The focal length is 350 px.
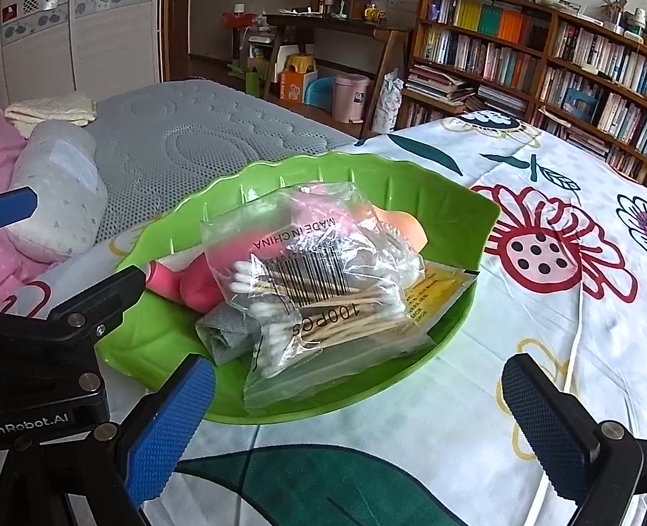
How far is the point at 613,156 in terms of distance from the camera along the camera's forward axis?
122.8cm

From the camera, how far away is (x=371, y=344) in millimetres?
162

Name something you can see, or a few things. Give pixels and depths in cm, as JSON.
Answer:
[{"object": "bowl", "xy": [450, 201], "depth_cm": 24.1}, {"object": "swab bag", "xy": [319, 287], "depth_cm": 15.5}]

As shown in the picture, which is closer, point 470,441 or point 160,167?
point 470,441

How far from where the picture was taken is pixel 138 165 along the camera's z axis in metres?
0.969

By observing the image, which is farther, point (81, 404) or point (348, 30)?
point (348, 30)

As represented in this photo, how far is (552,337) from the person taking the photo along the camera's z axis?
0.191 metres

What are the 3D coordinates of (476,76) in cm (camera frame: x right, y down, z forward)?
(82.4, -103.8, 160.2)

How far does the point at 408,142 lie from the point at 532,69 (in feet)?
5.351

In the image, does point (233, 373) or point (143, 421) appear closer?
point (143, 421)

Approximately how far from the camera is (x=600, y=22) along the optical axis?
95.1 centimetres

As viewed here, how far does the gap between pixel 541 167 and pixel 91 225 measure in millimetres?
855

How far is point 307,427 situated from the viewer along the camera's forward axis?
6.11 inches

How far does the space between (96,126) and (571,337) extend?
1.709m

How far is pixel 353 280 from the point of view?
0.517 feet

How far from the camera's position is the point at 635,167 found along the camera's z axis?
3.788ft

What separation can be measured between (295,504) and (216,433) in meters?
0.050

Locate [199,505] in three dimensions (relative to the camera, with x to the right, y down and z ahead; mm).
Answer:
(-59, 109, 124)
